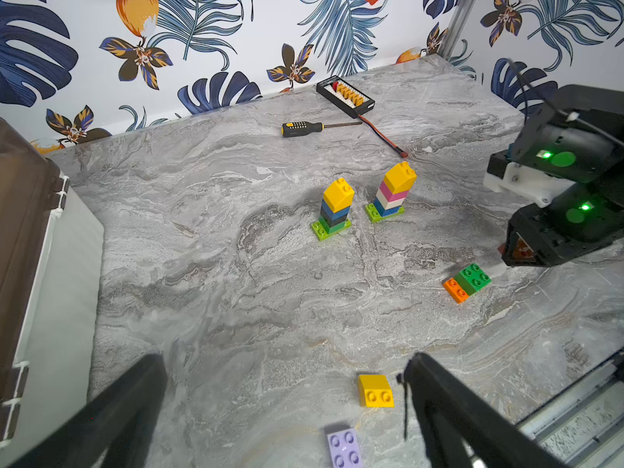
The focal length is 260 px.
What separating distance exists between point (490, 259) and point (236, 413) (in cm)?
43.8

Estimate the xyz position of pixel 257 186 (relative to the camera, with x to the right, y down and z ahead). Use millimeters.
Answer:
(-109, -88, 499)

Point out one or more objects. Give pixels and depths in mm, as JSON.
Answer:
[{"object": "yellow sloped brick", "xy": [374, 390], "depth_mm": 323}]

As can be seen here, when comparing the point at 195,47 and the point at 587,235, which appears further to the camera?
the point at 195,47

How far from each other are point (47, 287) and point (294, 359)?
297mm

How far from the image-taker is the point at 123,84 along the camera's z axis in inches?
20.06

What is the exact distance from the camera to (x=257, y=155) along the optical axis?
54.1 centimetres

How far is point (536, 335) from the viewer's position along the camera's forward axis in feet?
1.321

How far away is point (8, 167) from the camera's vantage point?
0.783 ft

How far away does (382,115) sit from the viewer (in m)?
0.647

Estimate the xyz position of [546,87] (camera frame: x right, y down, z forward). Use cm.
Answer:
(57.0, -33.8, 68.6)

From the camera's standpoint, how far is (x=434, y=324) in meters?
0.396

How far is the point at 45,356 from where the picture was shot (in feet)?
0.797

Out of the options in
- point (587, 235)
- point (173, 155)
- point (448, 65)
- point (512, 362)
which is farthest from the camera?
point (448, 65)

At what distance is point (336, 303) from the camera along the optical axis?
39.8 cm

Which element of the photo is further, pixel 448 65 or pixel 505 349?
pixel 448 65

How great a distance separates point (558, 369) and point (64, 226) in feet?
2.177

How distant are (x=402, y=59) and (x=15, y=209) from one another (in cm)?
94.3
